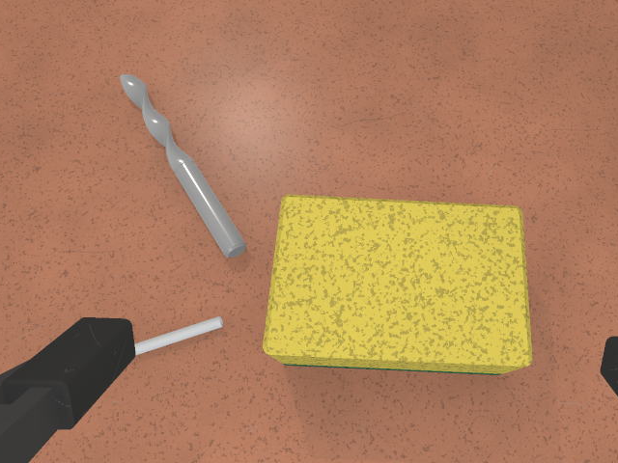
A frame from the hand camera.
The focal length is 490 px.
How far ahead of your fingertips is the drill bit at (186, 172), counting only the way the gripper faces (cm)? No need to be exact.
13 cm
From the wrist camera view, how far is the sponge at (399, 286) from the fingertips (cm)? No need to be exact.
7 cm
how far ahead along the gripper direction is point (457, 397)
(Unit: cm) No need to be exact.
8 cm
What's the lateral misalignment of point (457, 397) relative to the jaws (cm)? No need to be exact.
Right: 3 cm
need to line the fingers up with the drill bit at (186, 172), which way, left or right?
Left
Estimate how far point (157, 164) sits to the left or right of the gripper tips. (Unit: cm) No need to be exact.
Left: 10 cm
